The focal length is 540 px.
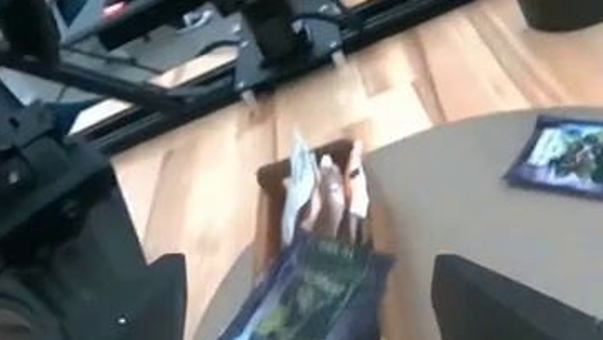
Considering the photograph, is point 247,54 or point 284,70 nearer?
point 284,70

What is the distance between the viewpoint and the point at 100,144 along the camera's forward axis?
650mm

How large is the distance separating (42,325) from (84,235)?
0.093 ft

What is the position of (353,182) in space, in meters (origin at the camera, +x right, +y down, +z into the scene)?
(0.030, 0.008, 0.319)

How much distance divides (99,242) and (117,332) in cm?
9.9

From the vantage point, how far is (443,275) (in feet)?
0.346

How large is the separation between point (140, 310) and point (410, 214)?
31.8 centimetres

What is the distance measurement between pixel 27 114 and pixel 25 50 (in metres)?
0.045

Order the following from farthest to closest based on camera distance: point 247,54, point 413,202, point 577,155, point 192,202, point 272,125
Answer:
point 247,54 > point 272,125 > point 192,202 > point 413,202 > point 577,155

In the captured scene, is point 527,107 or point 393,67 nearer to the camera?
point 527,107

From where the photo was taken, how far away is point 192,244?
45.5 cm

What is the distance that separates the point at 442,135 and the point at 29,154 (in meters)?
0.332

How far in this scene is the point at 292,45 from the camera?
1.937 feet

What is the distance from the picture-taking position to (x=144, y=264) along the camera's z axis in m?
0.163

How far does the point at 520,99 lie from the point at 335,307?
254 millimetres

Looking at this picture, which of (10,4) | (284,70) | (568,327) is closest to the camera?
(568,327)

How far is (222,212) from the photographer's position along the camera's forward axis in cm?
47.3

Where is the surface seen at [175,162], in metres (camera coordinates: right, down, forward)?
(-0.136, -0.008, 0.574)

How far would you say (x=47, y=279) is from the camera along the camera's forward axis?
0.154 m

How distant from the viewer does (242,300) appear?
381mm

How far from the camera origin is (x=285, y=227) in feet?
1.041

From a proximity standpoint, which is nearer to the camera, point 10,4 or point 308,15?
point 10,4

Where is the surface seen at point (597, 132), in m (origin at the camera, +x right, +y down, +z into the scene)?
(0.189, -0.024, 0.360)
